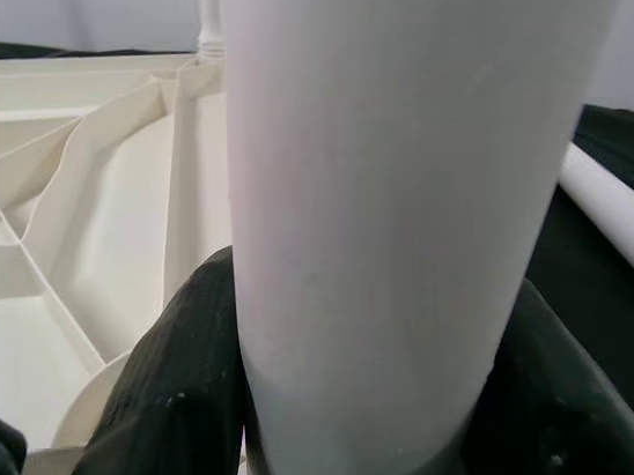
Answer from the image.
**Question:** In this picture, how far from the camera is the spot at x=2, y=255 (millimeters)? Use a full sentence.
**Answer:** The camera sees the spot at x=2, y=255 at a depth of 242 millimeters.

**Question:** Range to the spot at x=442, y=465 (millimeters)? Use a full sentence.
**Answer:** The distance between the lens and the spot at x=442, y=465 is 65 millimeters.

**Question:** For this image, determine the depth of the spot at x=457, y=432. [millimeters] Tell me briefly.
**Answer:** The spot at x=457, y=432 sits 63 millimeters from the camera.

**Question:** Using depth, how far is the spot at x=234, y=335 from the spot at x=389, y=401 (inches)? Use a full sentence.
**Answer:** The vector from the spot at x=234, y=335 to the spot at x=389, y=401 has a length of 0.9 inches.

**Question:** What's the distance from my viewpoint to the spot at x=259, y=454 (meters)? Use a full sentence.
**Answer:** The distance between the lens and the spot at x=259, y=454 is 0.067 meters.

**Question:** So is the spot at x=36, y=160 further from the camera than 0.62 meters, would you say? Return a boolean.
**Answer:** false

